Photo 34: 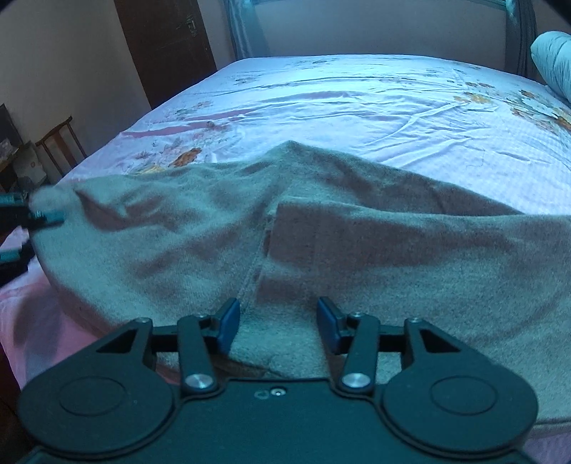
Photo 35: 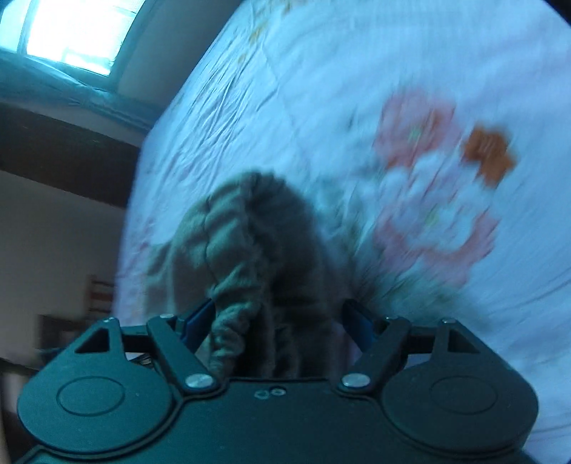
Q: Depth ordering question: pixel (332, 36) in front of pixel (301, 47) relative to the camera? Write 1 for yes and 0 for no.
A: 1
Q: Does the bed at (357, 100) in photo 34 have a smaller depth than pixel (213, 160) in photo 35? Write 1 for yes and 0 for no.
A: 0
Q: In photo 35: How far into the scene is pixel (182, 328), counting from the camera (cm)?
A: 9
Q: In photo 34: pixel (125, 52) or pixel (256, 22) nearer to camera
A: pixel (256, 22)
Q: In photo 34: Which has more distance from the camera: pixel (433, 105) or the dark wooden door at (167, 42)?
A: dark wooden door at (167, 42)
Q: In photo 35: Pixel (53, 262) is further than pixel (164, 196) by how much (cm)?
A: 113
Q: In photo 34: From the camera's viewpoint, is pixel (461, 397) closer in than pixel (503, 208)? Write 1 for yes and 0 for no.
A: 1
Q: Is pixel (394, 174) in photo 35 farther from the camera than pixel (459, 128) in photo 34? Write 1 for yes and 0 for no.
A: 0
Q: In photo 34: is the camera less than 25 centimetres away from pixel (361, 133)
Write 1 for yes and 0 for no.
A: 0
